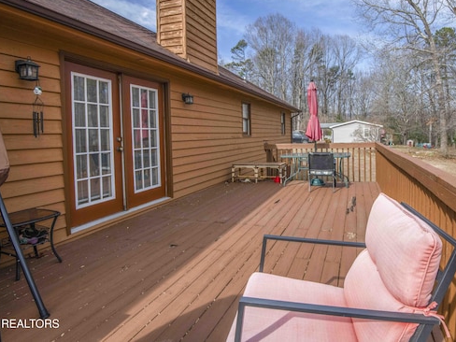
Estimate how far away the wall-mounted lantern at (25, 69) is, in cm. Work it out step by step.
Opposite edges: (14, 67), (39, 67)
Real size ≈ 23.6 cm
Size in the image = 39 − 14 = 25 px
Focal length ≈ 310 px
Distance from the camera = focal length × real size / size in the image = 310 × 23.6 / 25 = 292.6 cm
